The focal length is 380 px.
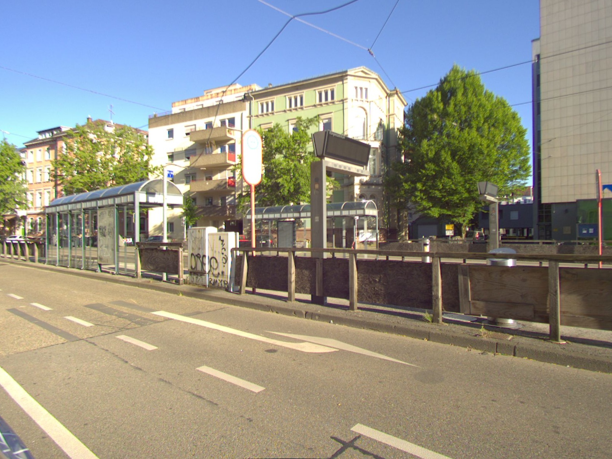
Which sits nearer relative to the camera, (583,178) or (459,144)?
(459,144)

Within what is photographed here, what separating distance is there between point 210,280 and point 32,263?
14.6 metres

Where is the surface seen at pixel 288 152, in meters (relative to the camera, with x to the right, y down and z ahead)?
(-1.41, -6.08, 30.88)

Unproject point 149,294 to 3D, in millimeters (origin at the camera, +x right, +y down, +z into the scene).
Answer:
(-3859, 1549, 9263)

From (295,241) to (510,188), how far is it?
56.7ft

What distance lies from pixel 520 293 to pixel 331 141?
3970 mm

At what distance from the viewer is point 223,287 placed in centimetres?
868

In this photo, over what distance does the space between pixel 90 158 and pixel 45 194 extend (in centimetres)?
2578

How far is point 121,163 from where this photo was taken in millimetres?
48132

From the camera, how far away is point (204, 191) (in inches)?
1625

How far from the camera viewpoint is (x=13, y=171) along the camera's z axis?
55219mm

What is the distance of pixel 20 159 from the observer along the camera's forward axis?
56062 millimetres

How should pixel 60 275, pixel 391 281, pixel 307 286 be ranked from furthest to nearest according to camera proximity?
1. pixel 60 275
2. pixel 307 286
3. pixel 391 281

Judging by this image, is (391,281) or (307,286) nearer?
(391,281)

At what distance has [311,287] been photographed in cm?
709

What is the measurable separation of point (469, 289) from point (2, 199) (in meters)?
64.3

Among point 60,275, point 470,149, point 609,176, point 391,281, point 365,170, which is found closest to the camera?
point 391,281

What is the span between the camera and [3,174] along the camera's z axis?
171 feet

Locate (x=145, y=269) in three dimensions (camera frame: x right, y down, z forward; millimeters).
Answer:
(-4730, 1132, 11082)

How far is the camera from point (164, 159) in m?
45.9

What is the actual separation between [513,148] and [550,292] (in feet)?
102

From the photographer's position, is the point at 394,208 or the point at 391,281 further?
the point at 394,208

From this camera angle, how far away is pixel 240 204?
33.5 metres
